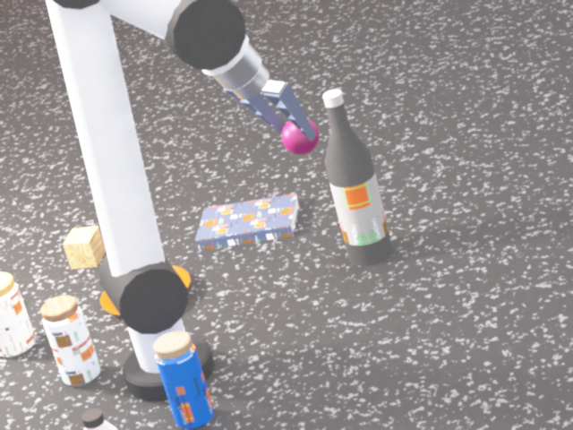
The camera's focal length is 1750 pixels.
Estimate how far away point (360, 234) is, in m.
2.866
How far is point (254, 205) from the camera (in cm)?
313.3
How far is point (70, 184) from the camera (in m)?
3.448
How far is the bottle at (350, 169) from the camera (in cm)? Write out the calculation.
Real span ~ 30.6 cm
Endpoints: (331, 91), (373, 264)
Span in pixels = sqrt((373 - 331)**2 + (264 - 91)**2) = 178 px
Distance = focal length * real span / span in pixels = 1750 * 30.6 / 178 = 300.8 cm
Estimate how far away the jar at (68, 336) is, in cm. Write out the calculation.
Real span ~ 14.6 cm
Endpoints: (56, 298), (84, 384)
Span in pixels = sqrt((84 - 56)**2 + (384 - 298)**2) = 90 px
Distance = focal length * real span / span in pixels = 1750 * 14.6 / 90 = 283.9 cm
